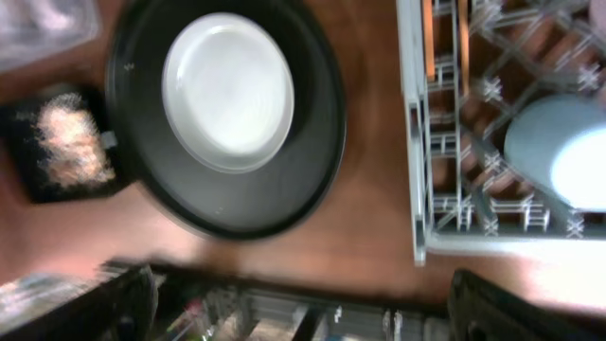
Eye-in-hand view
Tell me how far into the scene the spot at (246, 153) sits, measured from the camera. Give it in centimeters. About 41.3 centimeters
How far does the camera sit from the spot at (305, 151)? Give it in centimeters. About 38.4 centimeters
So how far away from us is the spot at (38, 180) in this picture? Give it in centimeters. About 58.4 centimeters
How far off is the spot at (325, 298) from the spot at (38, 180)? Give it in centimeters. About 58.2 centimeters
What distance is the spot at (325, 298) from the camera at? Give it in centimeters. About 43.8 centimeters
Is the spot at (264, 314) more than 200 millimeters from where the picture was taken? Yes
